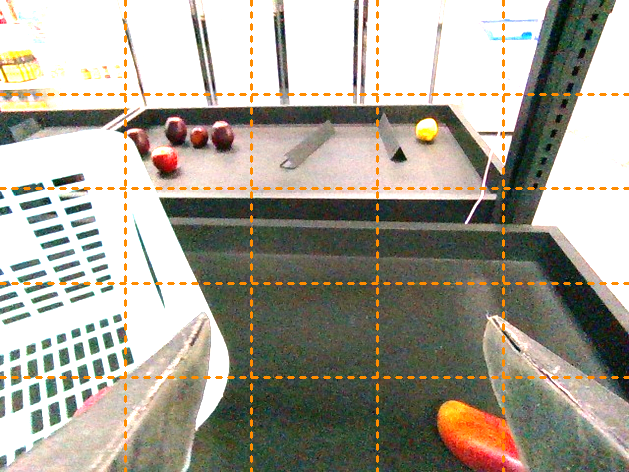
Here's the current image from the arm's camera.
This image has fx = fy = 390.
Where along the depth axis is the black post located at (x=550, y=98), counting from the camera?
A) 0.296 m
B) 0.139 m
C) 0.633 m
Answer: C
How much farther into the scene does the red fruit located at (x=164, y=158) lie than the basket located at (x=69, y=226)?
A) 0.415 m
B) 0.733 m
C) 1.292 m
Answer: B
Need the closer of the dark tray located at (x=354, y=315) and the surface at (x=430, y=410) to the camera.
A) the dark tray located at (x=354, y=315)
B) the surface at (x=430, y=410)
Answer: B
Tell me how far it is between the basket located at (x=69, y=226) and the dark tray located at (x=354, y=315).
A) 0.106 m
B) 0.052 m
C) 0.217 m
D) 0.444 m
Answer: D
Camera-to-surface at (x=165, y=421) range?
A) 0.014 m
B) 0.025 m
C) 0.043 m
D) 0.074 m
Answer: D
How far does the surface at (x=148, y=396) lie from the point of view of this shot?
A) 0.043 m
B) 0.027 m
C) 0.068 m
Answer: C
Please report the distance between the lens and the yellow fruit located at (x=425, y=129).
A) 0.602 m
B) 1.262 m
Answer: B
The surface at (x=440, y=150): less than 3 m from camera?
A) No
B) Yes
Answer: B
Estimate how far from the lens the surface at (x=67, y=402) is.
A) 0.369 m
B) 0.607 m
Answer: A
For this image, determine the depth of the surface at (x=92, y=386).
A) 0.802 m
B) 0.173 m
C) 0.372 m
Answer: C
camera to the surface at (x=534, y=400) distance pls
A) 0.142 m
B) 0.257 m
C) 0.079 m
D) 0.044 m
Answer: C
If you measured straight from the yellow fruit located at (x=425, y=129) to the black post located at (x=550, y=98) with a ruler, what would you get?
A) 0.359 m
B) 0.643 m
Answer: B
